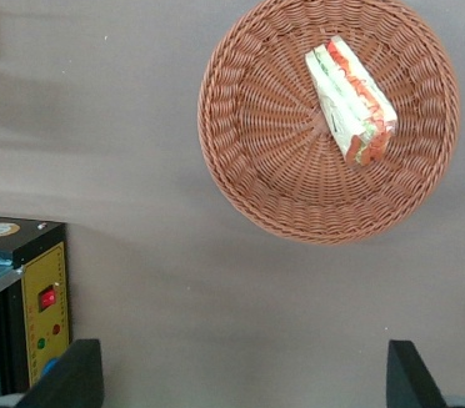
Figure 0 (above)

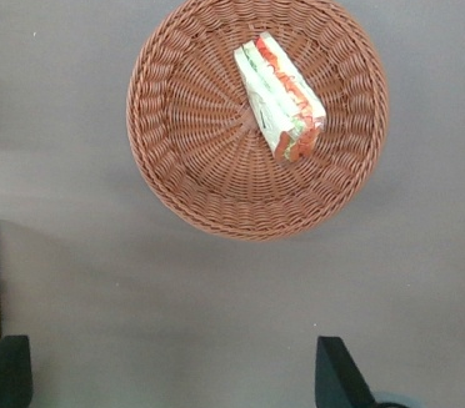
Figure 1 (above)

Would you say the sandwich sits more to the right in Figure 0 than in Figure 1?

Yes.

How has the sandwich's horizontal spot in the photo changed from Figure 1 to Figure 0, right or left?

Right.

